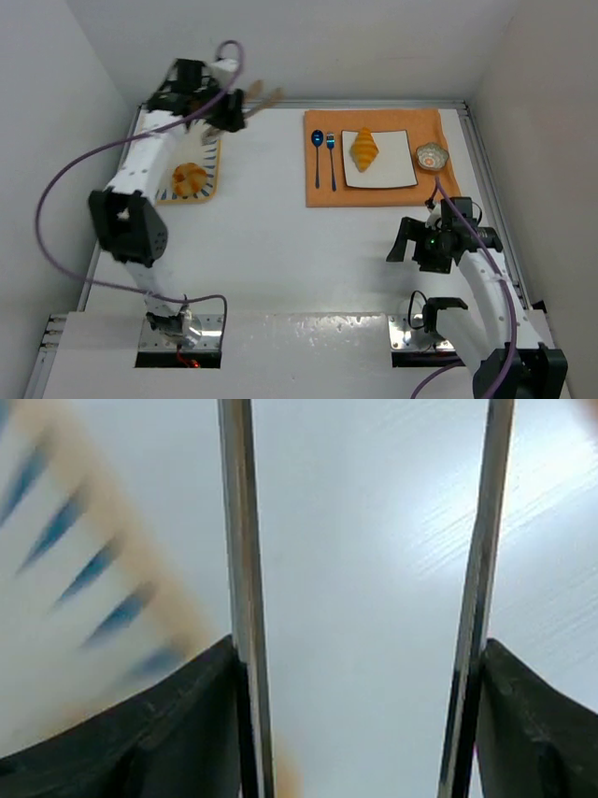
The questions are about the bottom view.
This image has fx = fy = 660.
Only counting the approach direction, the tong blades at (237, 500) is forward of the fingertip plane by 18.8 cm.
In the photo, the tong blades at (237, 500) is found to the left of the gripper.
